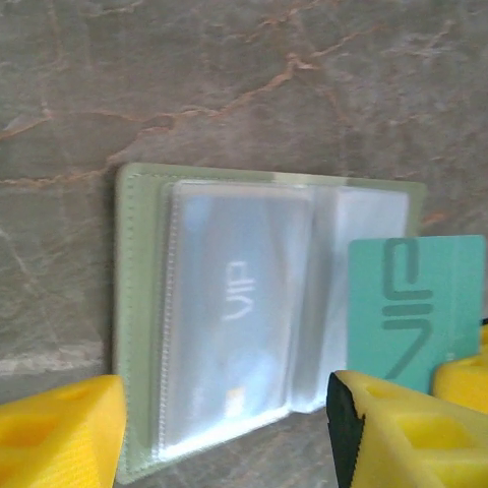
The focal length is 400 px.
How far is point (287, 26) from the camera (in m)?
0.142
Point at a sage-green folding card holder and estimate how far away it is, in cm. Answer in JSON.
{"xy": [231, 256], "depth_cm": 13.3}
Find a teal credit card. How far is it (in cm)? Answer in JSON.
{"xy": [416, 287], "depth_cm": 14.8}
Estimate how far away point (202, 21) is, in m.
0.124
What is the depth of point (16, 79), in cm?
9.9
